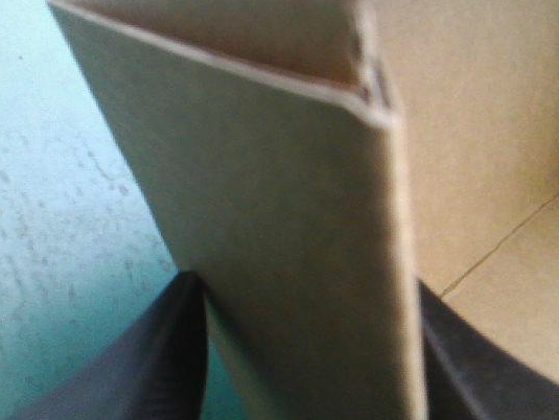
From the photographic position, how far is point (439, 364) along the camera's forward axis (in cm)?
7.9

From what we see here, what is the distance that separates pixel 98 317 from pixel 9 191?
8.4cm

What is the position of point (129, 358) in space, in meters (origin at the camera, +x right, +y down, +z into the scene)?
(-0.023, 0.023, 0.083)

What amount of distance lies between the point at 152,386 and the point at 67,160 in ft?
0.855

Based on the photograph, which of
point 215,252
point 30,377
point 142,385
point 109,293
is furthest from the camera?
point 109,293

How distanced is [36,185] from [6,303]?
67 millimetres

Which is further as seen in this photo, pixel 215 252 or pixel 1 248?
pixel 1 248

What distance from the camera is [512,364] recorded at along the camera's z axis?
0.079 metres

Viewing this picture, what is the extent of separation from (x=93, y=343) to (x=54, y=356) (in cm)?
1.9

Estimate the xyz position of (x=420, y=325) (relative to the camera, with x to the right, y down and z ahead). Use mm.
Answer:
(24, 19, 89)

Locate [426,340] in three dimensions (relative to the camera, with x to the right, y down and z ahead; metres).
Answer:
(0.024, 0.021, 0.087)

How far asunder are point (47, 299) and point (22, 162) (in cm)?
8.0

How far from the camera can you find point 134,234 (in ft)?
1.022

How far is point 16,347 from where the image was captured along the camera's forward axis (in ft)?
0.863

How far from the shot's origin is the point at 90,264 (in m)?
0.294

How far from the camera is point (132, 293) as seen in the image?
299 mm

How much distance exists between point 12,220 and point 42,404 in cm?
24.0

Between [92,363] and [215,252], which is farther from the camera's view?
[215,252]

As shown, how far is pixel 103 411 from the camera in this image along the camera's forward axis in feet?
0.228

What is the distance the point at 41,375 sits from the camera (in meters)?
0.264

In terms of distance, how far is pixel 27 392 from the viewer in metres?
0.258

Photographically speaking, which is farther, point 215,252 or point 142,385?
point 215,252

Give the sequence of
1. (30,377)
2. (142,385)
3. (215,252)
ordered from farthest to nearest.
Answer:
(30,377) > (215,252) > (142,385)
